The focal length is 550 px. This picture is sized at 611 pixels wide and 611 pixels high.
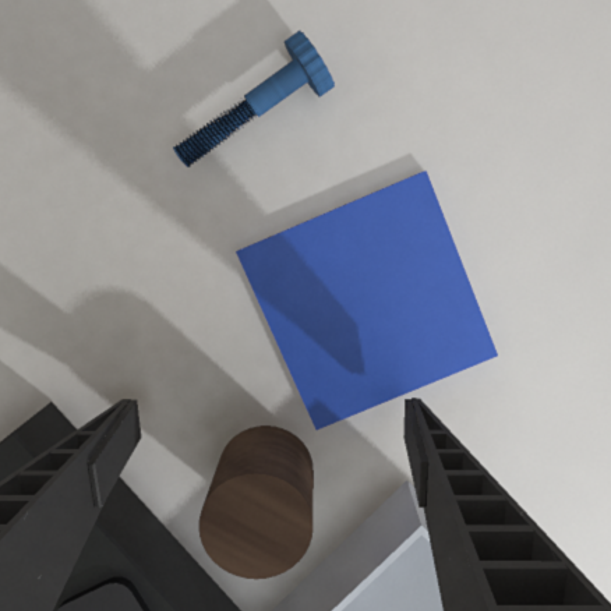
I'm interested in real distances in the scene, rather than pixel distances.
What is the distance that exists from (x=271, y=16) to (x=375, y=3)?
0.109 ft

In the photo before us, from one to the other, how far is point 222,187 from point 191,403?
75 millimetres

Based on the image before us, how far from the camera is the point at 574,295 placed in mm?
184

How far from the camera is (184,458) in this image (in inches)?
7.80

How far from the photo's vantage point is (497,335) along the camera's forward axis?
0.614 ft

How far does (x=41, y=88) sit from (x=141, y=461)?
0.423 feet

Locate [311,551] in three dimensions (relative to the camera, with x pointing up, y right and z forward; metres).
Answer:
(-0.089, 0.003, 0.205)

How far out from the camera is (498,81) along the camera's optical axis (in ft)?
0.559

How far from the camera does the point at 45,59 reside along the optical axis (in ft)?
0.563

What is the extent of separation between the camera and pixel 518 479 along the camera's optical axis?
0.649 ft

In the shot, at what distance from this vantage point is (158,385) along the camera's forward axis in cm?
19.3

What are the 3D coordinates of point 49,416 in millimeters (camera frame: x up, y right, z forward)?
(-37, -85, 188)

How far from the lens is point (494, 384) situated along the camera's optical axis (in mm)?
191
